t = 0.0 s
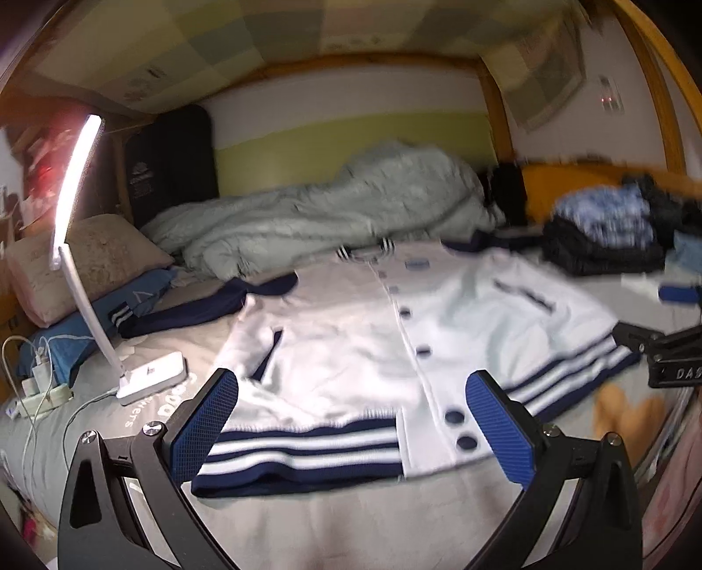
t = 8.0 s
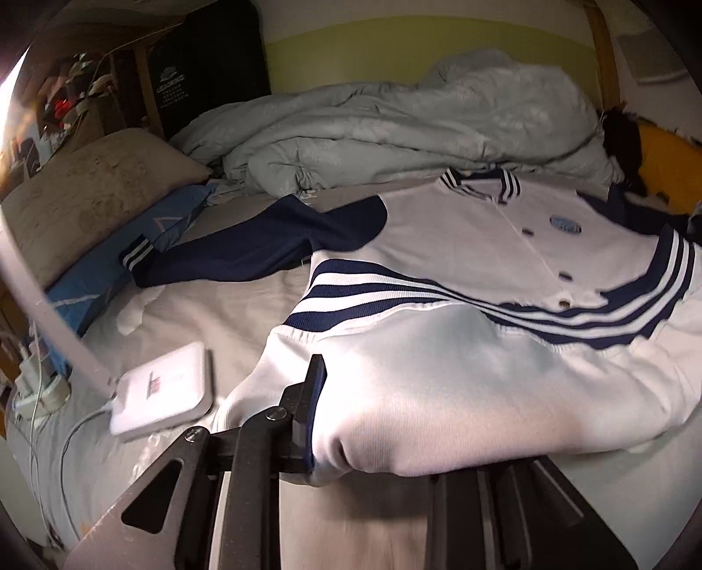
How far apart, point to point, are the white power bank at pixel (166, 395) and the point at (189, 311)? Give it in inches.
6 in
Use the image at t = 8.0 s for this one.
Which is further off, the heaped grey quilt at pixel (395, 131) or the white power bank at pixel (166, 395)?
the heaped grey quilt
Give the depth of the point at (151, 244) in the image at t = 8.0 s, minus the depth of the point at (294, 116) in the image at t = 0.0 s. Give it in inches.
-21 in
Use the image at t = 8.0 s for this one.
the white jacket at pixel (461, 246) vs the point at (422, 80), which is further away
the point at (422, 80)
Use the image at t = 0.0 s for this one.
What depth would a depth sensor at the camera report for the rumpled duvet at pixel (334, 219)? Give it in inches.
33 in
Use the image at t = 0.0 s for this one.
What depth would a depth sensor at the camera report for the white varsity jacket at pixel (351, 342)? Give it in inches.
14 in
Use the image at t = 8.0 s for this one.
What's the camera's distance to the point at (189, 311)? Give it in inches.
12 in
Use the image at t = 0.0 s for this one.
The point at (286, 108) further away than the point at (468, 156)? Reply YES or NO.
NO
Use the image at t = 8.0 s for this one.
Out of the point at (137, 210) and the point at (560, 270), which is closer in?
the point at (560, 270)
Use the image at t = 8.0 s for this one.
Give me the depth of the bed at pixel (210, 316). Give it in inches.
12 in
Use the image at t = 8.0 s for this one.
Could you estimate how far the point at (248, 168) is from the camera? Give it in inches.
24 in
